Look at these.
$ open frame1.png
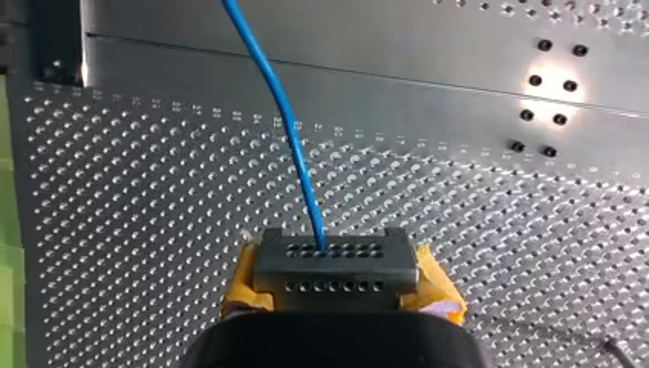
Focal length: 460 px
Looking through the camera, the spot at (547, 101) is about 416 mm away.
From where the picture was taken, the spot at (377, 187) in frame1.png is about 457 mm away.
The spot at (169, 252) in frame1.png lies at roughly 503 mm from the camera.
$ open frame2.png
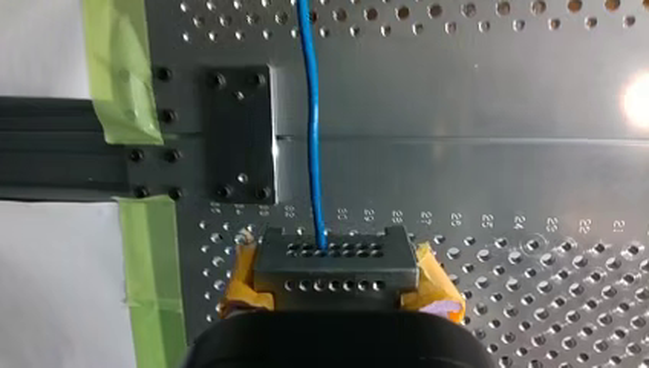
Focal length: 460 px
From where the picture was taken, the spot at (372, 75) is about 306 mm away.
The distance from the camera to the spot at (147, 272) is 385 mm.
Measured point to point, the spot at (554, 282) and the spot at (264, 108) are 232 mm apart.
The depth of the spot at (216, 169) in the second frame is 345 mm.
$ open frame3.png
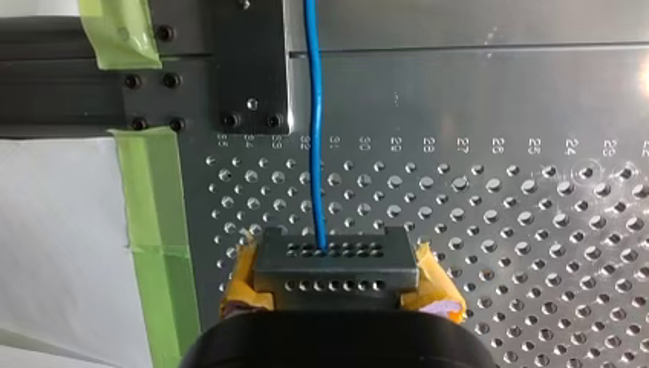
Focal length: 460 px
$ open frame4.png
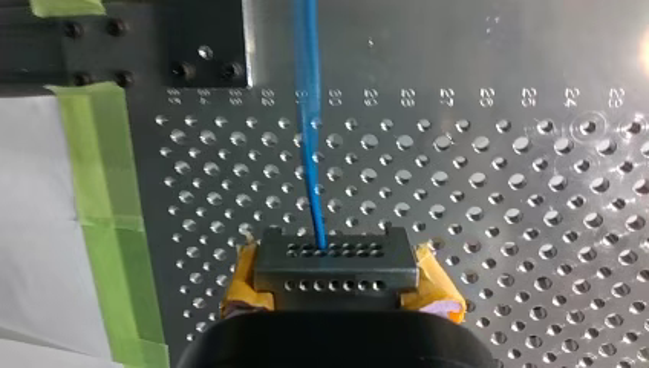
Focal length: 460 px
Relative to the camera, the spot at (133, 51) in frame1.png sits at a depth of 437 mm.
